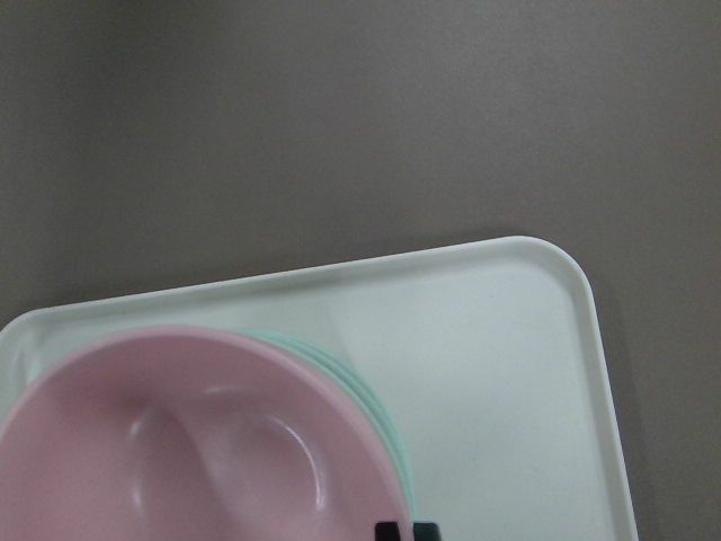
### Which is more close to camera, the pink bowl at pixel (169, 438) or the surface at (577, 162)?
The closer one is the pink bowl at pixel (169, 438).

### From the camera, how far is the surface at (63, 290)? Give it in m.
Its depth is about 0.271 m.

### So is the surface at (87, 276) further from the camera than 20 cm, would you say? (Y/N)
Y

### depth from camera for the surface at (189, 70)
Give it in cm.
The camera is 27.6 cm from the surface at (189, 70).

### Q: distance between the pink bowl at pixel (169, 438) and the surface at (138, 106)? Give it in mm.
That's roughly 171 mm.

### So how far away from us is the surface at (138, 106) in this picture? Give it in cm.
That's 27.6 cm.

